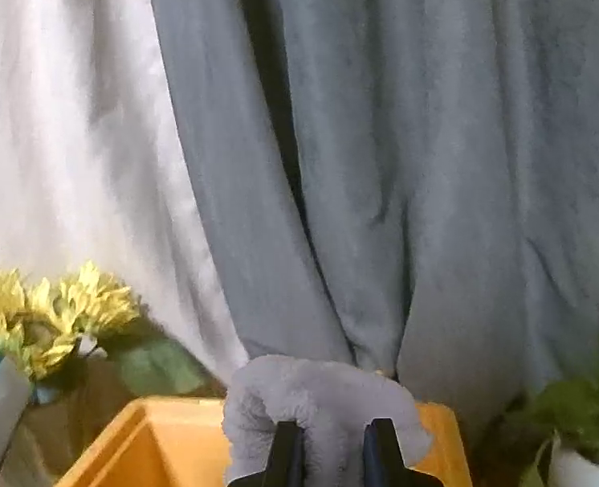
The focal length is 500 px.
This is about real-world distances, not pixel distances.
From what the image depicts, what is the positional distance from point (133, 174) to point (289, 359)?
1.395ft

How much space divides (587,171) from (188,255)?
423 mm

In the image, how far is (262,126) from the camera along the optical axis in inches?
16.59

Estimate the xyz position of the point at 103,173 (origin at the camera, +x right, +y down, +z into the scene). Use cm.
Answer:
(-20.1, -7.6, 48.1)

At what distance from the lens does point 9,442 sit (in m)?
0.140

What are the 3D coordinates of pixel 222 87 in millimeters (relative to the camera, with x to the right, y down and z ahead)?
(-69, -139, 423)

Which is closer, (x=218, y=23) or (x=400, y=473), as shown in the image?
(x=400, y=473)

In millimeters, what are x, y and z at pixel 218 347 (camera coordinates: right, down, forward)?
(-94, 119, 561)

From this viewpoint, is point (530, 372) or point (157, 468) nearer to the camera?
point (157, 468)

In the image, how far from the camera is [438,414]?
1.262 ft

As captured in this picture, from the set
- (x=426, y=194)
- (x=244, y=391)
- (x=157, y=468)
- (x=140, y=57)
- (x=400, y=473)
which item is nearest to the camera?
(x=400, y=473)

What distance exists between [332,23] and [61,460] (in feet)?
1.544

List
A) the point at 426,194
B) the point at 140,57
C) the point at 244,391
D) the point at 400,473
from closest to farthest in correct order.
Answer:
the point at 400,473 < the point at 244,391 < the point at 426,194 < the point at 140,57

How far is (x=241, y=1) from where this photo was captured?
1.330 ft

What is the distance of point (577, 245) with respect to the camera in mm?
404

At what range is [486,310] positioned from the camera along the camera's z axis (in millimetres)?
400

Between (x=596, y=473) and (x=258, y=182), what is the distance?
14.07 inches

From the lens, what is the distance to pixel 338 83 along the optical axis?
41.2cm

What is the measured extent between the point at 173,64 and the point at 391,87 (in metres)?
0.234

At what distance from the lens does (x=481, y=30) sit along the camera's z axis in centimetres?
34.2

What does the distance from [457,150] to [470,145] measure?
0.037 feet

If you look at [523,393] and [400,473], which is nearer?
[400,473]

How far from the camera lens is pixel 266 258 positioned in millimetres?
460
